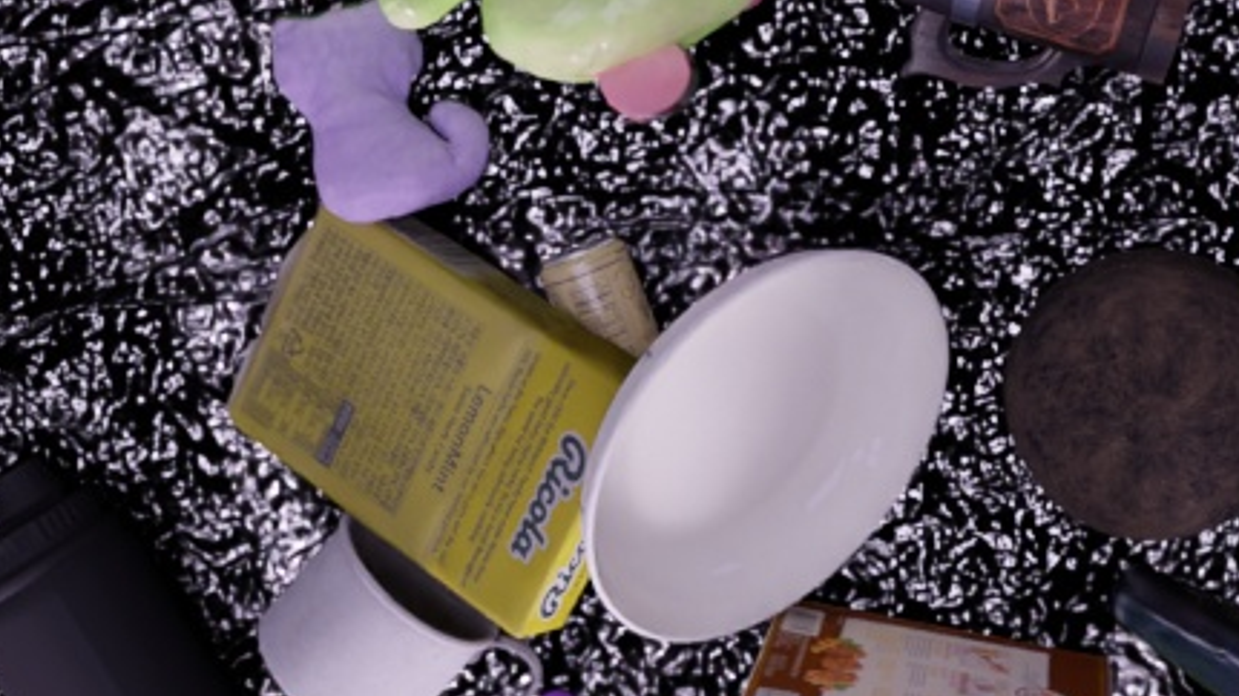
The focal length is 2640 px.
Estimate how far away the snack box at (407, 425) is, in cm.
110.9
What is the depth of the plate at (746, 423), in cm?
106.3
